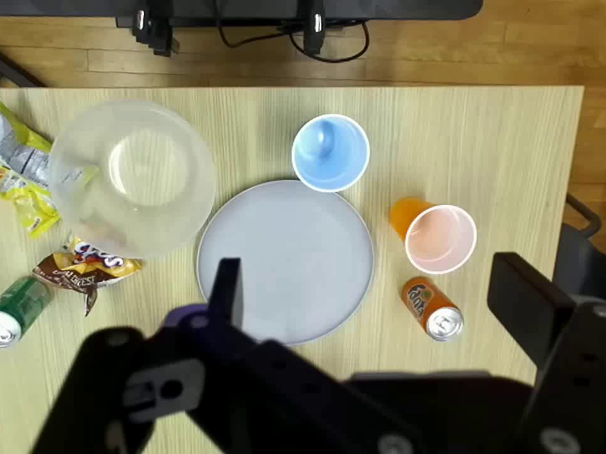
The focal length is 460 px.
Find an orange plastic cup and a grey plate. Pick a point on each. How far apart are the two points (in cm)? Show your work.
Orange plastic cup: at (437, 238), depth ≈ 68.6 cm
Grey plate: at (288, 259), depth ≈ 69.7 cm
Offset across the image ≈ 22.3 cm
Depth offset = 69.7 - 68.6 = 1.1 cm
Total distance = √(offset across the image² + depth offset²) = √(22.3² + 1.1²) = 22.3 cm
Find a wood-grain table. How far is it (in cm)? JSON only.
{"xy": [521, 163], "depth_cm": 68.3}
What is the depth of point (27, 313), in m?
0.616
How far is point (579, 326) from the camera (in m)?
0.109
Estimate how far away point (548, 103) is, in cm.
65.9
